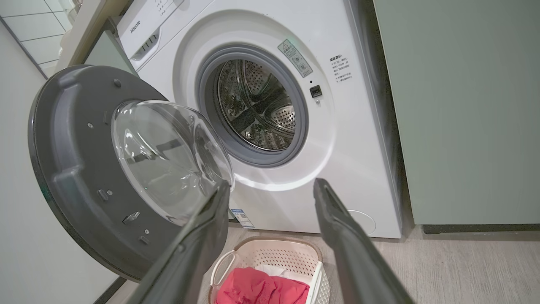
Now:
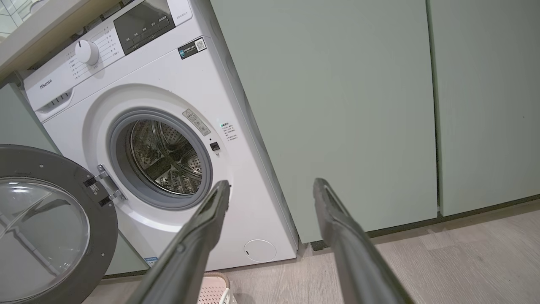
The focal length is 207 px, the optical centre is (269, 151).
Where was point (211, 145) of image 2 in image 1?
[312, 90]
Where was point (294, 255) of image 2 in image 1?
[399, 234]
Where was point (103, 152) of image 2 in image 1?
[193, 100]
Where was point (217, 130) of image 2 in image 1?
[323, 67]
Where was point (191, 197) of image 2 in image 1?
[280, 154]
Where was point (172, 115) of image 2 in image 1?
[265, 51]
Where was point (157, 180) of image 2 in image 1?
[242, 134]
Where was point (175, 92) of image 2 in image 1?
[271, 17]
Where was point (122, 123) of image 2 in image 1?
[210, 66]
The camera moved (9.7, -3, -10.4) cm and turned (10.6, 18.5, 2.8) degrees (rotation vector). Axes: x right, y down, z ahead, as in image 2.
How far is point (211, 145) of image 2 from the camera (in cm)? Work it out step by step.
In image 1: (312, 90)
Lens distortion: small
Without the rotation = (312, 90) rotated by (-10.6, -18.5, -2.8) degrees = (242, 130)
Shift in x = 242 − 211 = 31 px
Pixels from centre = 242 − 269 = -27 px
Depth = (focal length × move right − pixels from centre × move ahead) ÷ shift = (207 × 9.7 − (-27) × (-10.4)) ÷ 31 = (2007.9 − 280.8) ÷ 31 = 1727.1 ÷ 31 = 55.7 cm
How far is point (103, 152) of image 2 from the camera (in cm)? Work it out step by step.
In image 1: (193, 100)
Lens distortion: small
Without the rotation = (193, 100) rotated by (-10.6, -18.5, -2.8) degrees = (105, 140)
Shift in y = 140 − 152 = -12 px
Pixels from centre = 140 − 151 = -11 px
Depth = (focal length × move down − pixels from centre × move ahead) ÷ shift = (207 × (-3) − (-11) × (-10.4)) ÷ (-12) = (-621 − 114.4) ÷ (-12) = -735.4 ÷ (-12) = 61.3 cm
